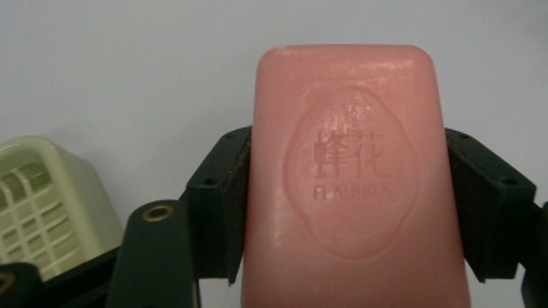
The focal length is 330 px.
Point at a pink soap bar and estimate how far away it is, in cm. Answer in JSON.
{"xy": [354, 249], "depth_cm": 7.3}
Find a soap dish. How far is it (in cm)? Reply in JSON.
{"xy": [52, 219], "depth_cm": 16.2}
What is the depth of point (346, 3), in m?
0.258
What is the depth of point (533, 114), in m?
0.211
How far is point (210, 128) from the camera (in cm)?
20.5
